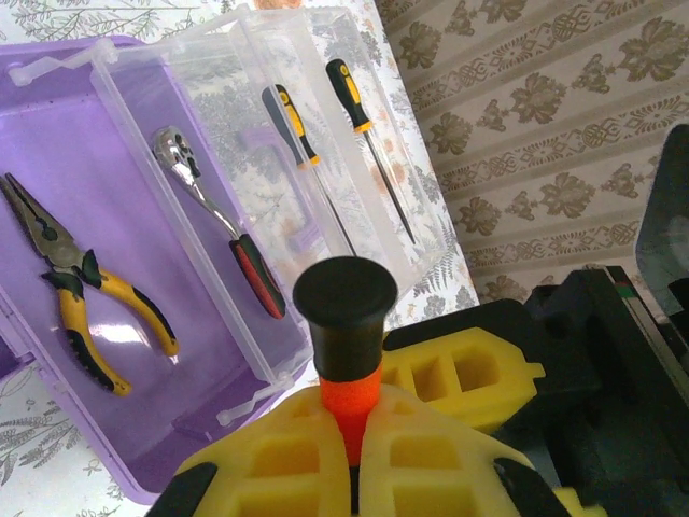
- Does the camera see the point at <191, 463> from a shorter distance than the point at <71, 433>? (Y/N)
= Y
- What's the camera's distance to the point at <641, 411>? Give it in cm.
= 9.0
- Distance from camera to the point at <59, 345>: does it exceed 10 cm? (Y/N)
= Y
- Looking at this photo, is the point at <199, 308> farther from the camera than the point at <519, 249>? (Y/N)
= N
- what depth is the point at <355, 423> at
Give it in cm.
= 7.6
- Give an estimate of the distance between the point at <199, 308> and the point at <59, 345>. Give it in cm.
= 10.2
